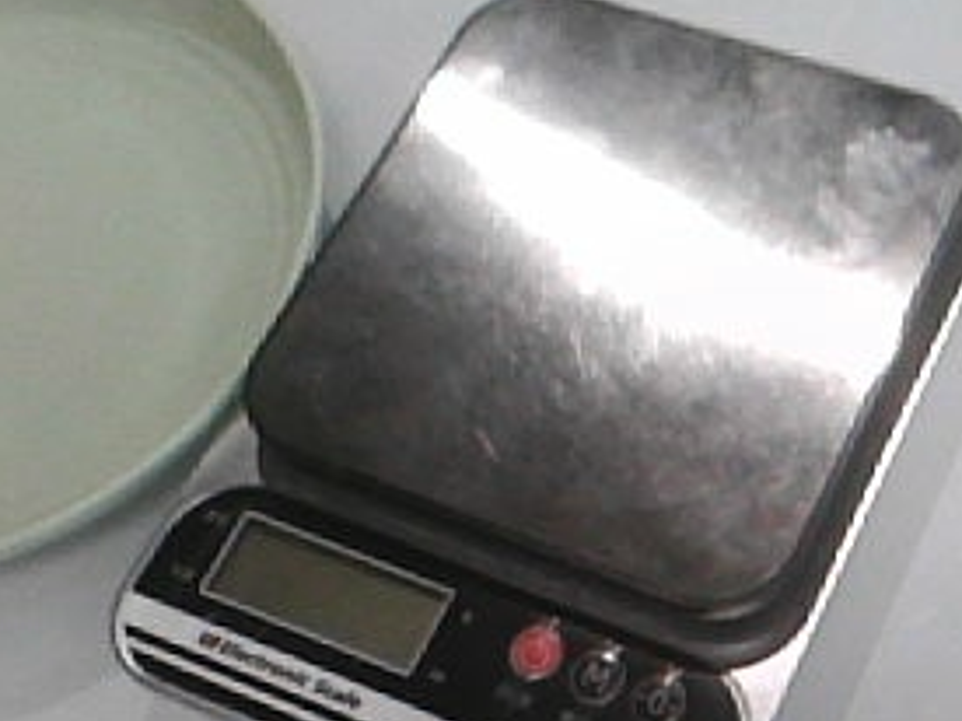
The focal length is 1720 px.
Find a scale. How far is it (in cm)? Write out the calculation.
Location: (585, 379)
Edge pixels: (299, 283), (854, 532)
Size in the image = sqrt((854 - 299)^2 + (532 - 283)^2) = 608 px
Physical size ≈ 14.2 cm
Distance = focal length * physical size / size in the image = 1720 * 14.2 / 608 = 40.2 cm
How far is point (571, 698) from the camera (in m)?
0.36
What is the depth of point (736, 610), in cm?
35.9
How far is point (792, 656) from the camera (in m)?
0.36
